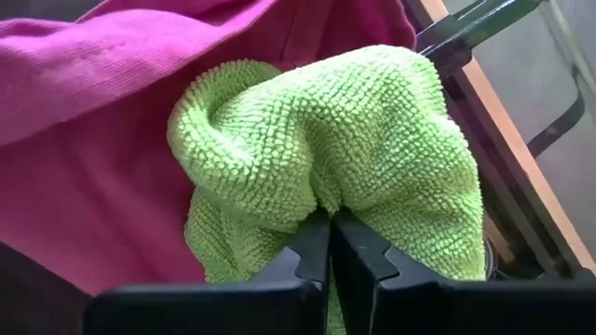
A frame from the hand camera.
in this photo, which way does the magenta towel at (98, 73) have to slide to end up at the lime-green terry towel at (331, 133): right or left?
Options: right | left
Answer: right
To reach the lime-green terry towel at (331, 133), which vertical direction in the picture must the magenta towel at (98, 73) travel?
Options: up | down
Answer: down
